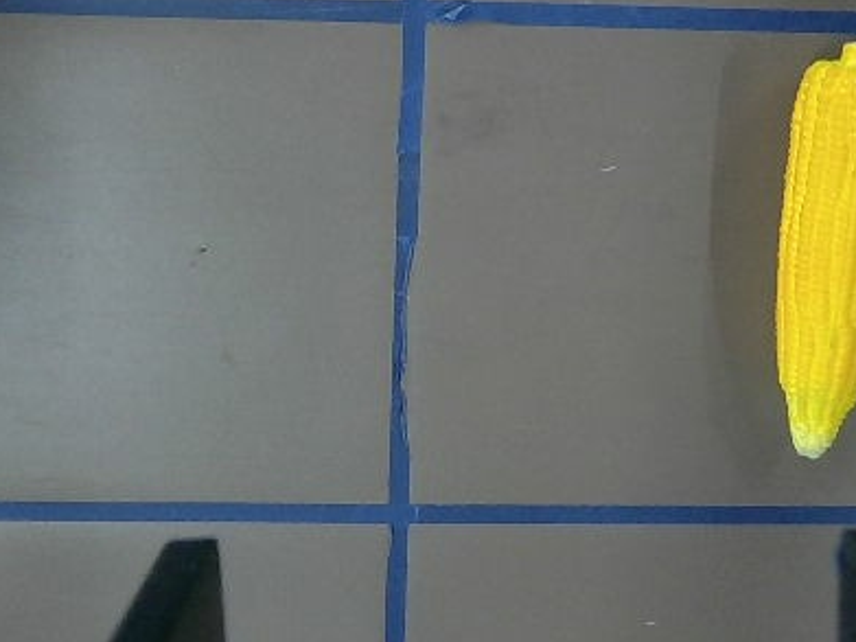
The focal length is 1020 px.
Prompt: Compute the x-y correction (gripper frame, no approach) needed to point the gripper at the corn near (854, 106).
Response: 15.1 cm to the right and 6.6 cm up

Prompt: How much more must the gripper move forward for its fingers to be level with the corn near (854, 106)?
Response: about 26.5 cm

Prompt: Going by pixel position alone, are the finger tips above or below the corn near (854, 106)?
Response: below

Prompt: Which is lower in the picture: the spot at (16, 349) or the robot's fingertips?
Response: the robot's fingertips

